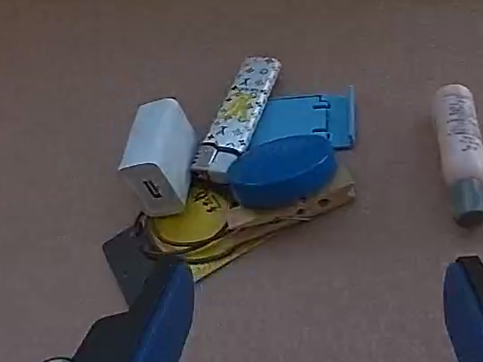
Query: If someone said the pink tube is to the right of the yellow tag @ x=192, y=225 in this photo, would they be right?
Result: yes
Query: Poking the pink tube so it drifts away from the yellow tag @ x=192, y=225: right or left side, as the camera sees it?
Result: left
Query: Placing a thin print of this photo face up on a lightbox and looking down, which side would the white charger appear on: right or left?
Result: left
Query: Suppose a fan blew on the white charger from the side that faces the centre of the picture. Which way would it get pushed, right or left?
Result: left
